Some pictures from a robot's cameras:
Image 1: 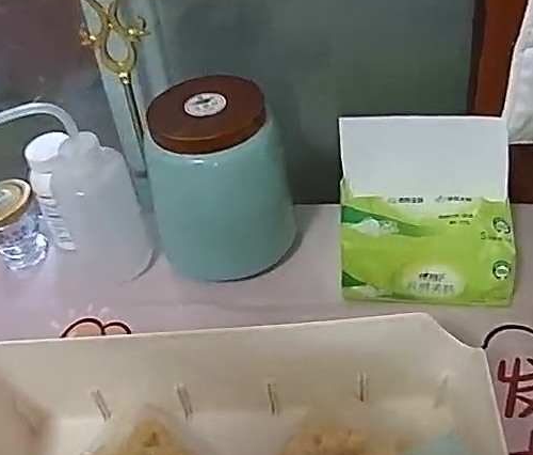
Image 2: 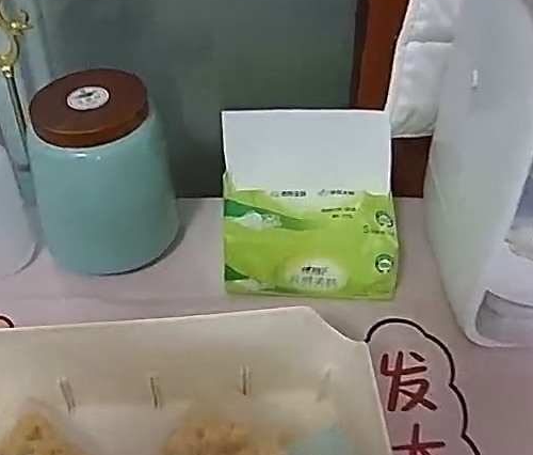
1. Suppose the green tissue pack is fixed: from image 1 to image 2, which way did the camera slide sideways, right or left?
Right.
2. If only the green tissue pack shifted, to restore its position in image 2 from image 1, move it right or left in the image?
Left.
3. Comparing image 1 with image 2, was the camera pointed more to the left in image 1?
Yes.
